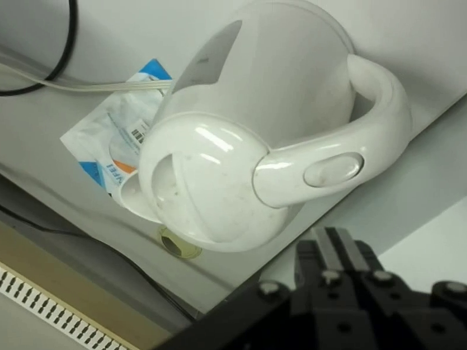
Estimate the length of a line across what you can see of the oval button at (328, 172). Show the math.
Real size ~ 3.6 cm
Endpoints: (303, 180), (363, 161)
Size in the image = sqrt((363 - 303)**2 + (180 - 161)**2) = 63 px
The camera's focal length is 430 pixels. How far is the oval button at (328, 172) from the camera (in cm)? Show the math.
Depth = focal length * real size / size in the image = 430 * 3.6 / 63 = 24.6 cm
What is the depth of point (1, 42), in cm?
54.7
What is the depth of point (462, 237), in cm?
33.9
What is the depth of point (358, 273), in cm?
13.6
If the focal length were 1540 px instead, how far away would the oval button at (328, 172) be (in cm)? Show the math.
Depth = focal length * real size / size in the image = 1540 * 3.6 / 63 = 88.0 cm
